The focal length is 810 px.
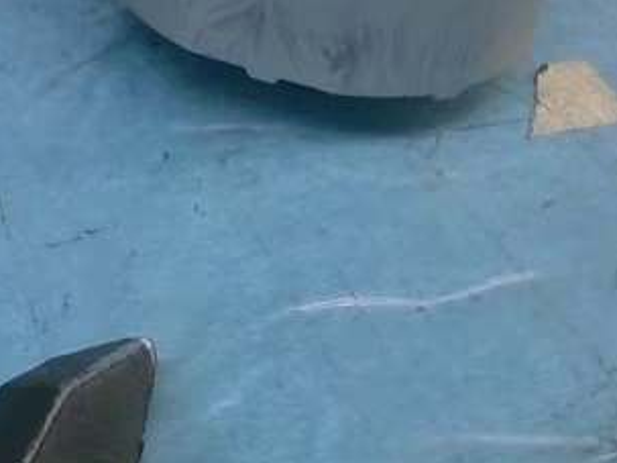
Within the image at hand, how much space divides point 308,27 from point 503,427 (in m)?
0.076

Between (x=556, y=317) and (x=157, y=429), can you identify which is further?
(x=556, y=317)

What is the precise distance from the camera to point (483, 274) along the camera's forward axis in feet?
0.434

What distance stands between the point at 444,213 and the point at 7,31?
0.316ft

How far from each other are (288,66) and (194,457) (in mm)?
77

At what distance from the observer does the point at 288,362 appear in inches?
4.46

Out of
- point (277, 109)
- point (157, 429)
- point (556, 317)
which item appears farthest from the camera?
point (277, 109)

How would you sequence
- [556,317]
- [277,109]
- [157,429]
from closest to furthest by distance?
1. [157,429]
2. [556,317]
3. [277,109]

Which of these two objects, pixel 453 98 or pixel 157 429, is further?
pixel 453 98

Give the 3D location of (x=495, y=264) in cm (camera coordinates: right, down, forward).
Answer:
(3.2, 0.6, 13.5)

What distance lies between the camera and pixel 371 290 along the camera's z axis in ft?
0.414

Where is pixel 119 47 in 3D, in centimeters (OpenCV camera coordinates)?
(-3.8, -3.7, 16.9)

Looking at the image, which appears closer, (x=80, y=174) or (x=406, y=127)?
(x=80, y=174)

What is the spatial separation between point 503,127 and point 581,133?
0.056 feet

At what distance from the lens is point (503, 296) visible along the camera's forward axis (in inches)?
5.08

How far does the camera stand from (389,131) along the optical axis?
6.26 inches

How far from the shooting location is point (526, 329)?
0.124 meters

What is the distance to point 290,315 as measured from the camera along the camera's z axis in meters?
0.120

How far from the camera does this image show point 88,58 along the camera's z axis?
0.165 m

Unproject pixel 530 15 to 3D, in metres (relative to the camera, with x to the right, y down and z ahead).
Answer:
(0.042, -0.041, 0.155)

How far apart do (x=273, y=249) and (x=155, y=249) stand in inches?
0.73

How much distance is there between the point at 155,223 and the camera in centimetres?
13.2

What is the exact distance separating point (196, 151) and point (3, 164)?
0.033m
